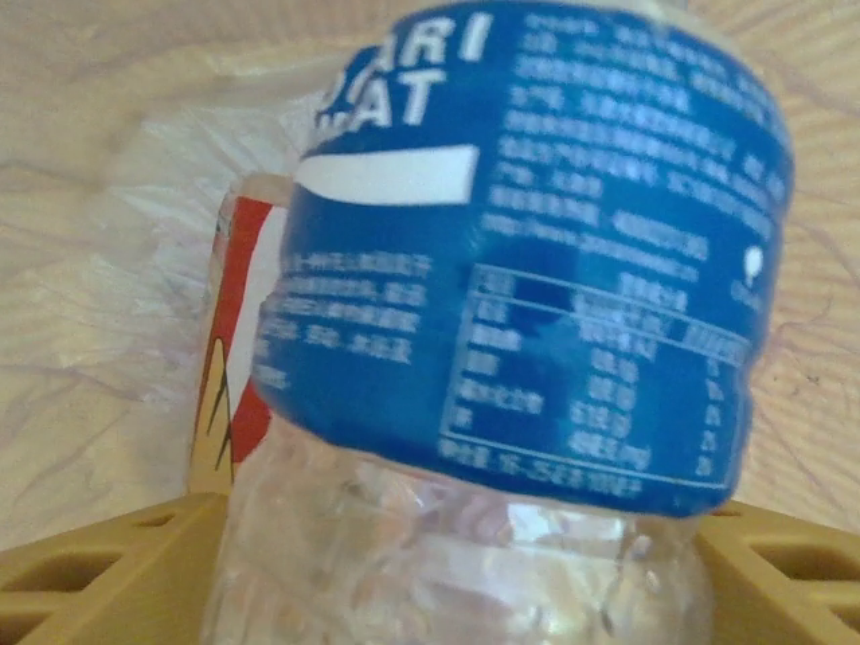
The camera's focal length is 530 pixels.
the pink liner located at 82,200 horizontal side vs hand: left
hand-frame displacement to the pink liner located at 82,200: left: 9.9 cm, up: 3.7 cm, forward: 7.7 cm
